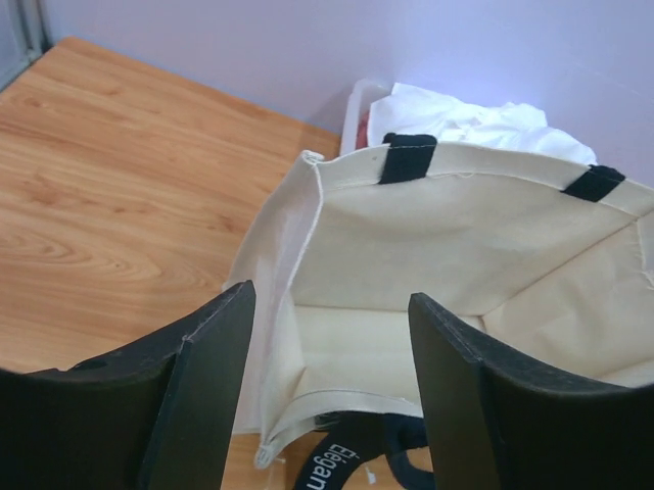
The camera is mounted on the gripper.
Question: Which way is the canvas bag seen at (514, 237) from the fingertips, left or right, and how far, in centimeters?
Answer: 17.1 cm to the right, more or less.

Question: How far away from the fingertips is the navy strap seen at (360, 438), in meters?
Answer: The gap is 0.160 m.

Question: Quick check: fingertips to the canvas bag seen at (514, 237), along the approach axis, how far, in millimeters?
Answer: Roughly 176 mm.

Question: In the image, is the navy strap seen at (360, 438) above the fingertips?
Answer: No.

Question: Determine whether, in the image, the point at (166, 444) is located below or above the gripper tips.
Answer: The point at (166, 444) appears below the gripper tips in the image.

